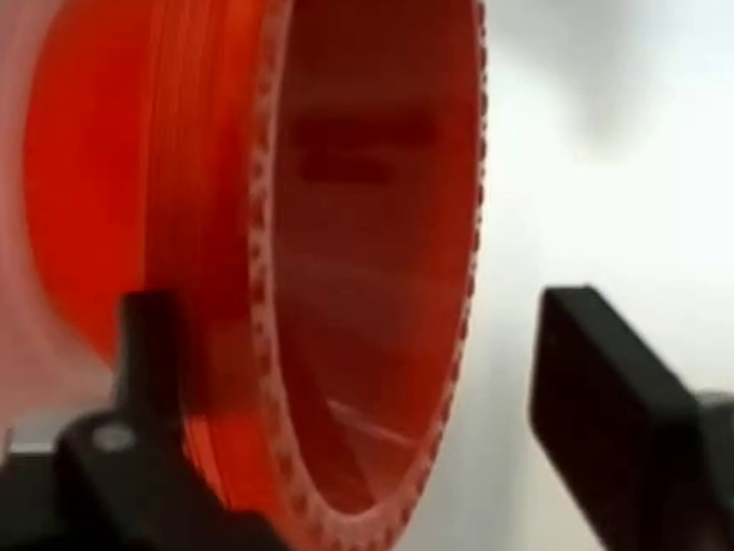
What's the range from the camera to the surface at (712, 538)? I need it in cm. Number only.
11.2

Is the surface at (197, 144) nearer the camera than the surface at (673, 31) is? Yes or no?
yes

How far away from the viewer does the surface at (733, 510) sit? I need it in cm. Number only.
11.1

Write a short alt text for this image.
A gripper's black fingers on either side of the rim of a red container.

So how far away from us is the red bowl at pixel (101, 108) in this picture? I need it in cm. Number only.
20.1

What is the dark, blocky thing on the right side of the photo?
A black gripper finger

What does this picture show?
It shows a close-up of a red, round, hollow object with a patterned rim, between the black fingers of a gripper, against a pale background.

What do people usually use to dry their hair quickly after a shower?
A hair dryer

